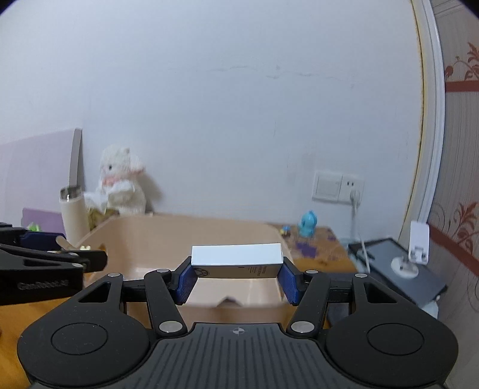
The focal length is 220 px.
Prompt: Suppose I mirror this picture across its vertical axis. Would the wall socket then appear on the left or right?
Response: Left.

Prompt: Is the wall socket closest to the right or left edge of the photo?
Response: Right.

